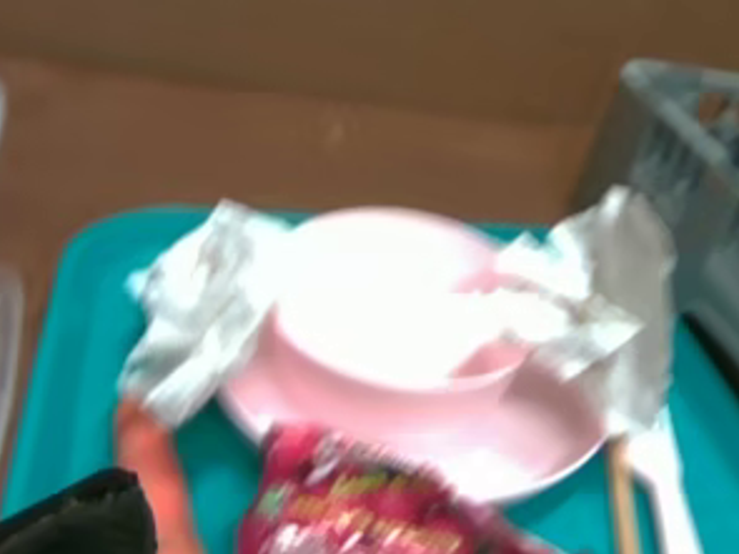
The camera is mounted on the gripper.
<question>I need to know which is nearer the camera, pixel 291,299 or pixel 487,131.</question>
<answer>pixel 291,299</answer>
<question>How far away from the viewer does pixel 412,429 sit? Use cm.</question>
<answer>30.8 cm</answer>
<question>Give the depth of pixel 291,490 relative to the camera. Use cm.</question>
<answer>27.9 cm</answer>
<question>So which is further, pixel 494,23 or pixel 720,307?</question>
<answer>pixel 494,23</answer>
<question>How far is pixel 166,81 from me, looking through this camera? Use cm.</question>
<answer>59.0 cm</answer>
